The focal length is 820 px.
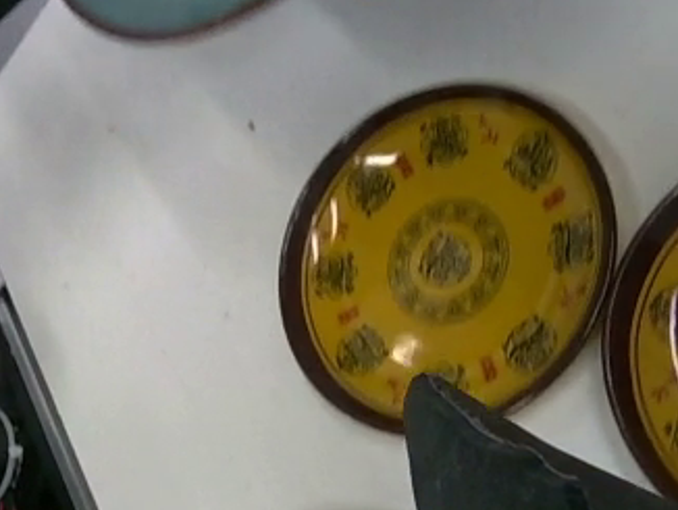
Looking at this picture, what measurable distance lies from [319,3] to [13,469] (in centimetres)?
32.6

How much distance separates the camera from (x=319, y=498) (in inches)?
14.55

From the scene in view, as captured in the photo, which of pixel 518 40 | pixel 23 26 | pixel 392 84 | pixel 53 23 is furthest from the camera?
pixel 23 26

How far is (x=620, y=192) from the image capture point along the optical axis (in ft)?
1.09

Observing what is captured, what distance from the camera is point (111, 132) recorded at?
1.717ft

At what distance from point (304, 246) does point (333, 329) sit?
0.144 feet

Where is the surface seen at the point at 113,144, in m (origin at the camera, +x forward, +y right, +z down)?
(0.519, -0.146, -0.072)

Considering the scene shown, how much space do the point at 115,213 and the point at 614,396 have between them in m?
0.32

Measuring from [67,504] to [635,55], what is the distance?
0.37 metres

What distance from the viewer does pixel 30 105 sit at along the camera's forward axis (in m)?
0.59

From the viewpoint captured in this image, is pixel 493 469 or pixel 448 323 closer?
pixel 493 469

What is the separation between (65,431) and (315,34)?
0.28m

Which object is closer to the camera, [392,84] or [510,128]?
[510,128]

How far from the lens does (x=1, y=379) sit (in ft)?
1.70

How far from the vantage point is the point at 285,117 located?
1.445 feet

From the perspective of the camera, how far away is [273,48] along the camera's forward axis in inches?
18.06

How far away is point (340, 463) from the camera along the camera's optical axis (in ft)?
1.21

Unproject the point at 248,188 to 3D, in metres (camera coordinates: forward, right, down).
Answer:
(0.442, -0.050, -0.036)

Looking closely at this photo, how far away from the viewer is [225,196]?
451mm

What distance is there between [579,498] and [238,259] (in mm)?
352

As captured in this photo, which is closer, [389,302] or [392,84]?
[389,302]

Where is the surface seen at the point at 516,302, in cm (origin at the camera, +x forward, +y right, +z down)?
(33.9, 7.0, 2.0)

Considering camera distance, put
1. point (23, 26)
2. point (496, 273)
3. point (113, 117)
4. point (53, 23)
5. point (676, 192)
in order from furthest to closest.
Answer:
point (23, 26)
point (53, 23)
point (113, 117)
point (496, 273)
point (676, 192)
